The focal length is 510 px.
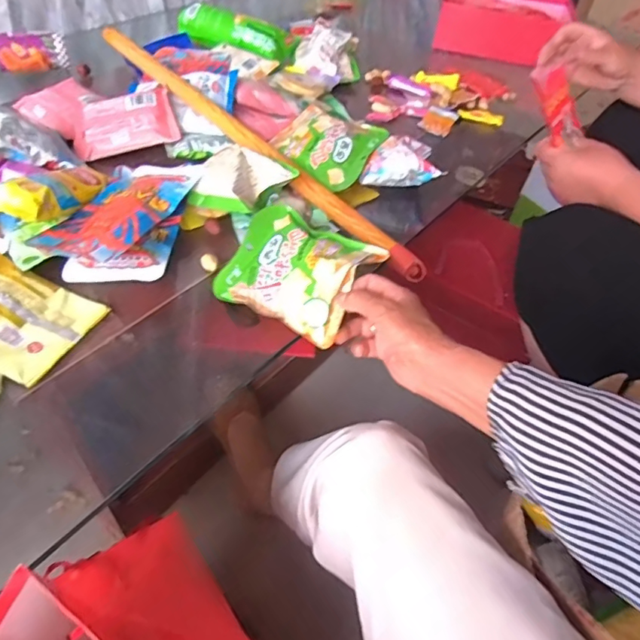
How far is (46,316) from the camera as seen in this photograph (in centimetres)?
48.8

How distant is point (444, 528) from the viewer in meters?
0.398

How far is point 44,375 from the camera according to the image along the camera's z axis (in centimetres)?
44.6

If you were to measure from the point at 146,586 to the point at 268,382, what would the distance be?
366 millimetres

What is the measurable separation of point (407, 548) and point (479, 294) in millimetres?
571

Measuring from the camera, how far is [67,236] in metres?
0.509

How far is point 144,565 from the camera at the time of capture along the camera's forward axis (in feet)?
1.897

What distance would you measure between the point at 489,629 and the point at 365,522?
0.371ft

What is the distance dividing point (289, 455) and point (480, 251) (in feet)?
1.664

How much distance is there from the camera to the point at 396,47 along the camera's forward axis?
1744mm

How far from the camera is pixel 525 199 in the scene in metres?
1.245

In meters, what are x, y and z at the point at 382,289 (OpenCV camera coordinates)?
(0.059, -0.029, 0.481)

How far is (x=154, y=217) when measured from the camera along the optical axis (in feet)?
1.768

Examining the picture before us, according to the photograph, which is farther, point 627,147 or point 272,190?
point 627,147

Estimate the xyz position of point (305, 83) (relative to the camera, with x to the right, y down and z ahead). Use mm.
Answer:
(-23, -375, 815)

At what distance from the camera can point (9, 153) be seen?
576 mm

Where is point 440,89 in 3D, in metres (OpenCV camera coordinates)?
(0.206, -0.396, 0.879)

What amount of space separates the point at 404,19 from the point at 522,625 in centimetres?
182.3

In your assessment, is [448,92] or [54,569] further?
[448,92]

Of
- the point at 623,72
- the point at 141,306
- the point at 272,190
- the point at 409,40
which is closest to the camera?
the point at 141,306

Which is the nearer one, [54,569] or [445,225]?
[54,569]

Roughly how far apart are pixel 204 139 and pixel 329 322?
0.344 m

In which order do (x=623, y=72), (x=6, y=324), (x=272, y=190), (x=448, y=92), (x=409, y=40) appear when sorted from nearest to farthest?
(x=6, y=324), (x=272, y=190), (x=623, y=72), (x=448, y=92), (x=409, y=40)
